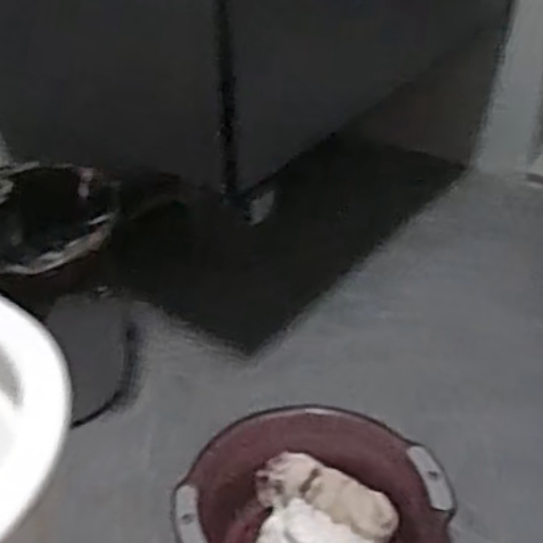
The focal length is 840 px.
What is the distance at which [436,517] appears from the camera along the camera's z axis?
3.072 ft

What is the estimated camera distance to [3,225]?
112.2 centimetres

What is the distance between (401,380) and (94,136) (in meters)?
0.584

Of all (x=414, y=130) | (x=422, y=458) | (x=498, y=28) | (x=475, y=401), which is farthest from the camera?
(x=498, y=28)

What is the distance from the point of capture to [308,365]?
123.9cm

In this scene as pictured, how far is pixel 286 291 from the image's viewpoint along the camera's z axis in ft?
4.178

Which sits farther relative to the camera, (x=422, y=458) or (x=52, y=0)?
(x=52, y=0)

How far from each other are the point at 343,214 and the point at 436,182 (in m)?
0.265

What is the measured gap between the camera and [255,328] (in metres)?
1.256

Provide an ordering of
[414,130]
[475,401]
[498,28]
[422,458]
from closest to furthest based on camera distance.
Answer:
[422,458] → [475,401] → [414,130] → [498,28]

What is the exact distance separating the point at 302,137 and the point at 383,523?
0.538m

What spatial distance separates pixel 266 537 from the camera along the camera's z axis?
37.39 inches

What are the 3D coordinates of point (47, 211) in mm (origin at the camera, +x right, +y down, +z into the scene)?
(-305, -81, 1121)

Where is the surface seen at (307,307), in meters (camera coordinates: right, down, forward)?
(0.053, 0.053, 1.311)

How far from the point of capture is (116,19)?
47.99 inches

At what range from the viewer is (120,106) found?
50.19 inches

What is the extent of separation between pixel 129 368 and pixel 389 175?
1.630 ft

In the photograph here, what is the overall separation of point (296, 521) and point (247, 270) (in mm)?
409

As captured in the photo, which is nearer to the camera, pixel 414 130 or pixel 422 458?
pixel 422 458

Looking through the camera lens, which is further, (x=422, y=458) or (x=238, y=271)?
(x=238, y=271)

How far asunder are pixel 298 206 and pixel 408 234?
0.293m

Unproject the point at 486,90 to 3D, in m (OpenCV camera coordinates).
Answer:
(0.386, -0.328, 1.550)

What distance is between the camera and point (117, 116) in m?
1.279
